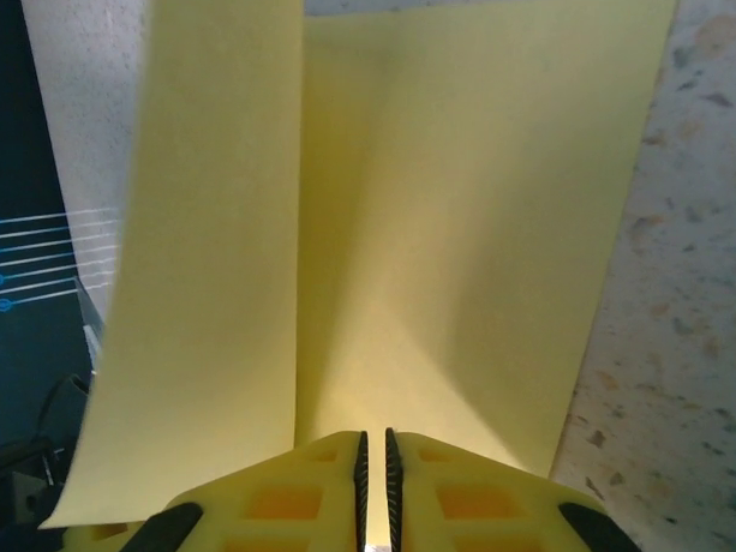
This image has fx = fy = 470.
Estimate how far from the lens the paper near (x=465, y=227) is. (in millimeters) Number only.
92
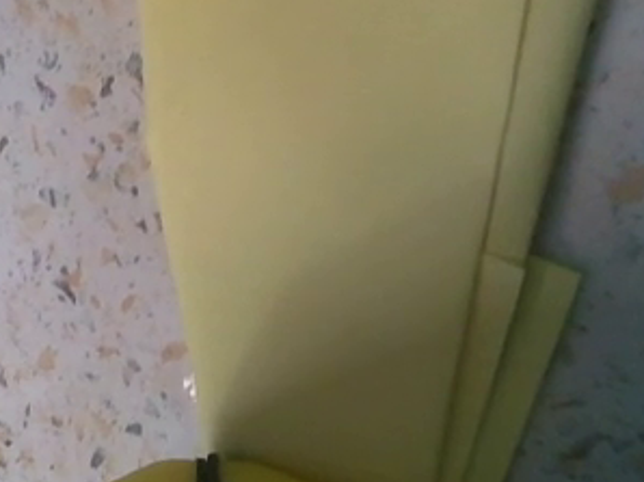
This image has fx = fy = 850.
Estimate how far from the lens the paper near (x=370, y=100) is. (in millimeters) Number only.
81
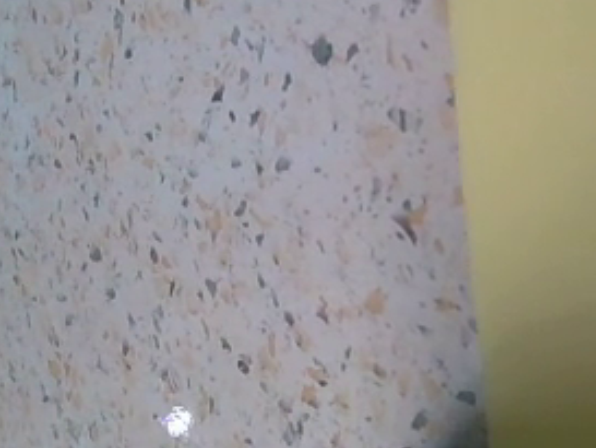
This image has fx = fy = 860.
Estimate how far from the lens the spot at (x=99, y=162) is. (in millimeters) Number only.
152
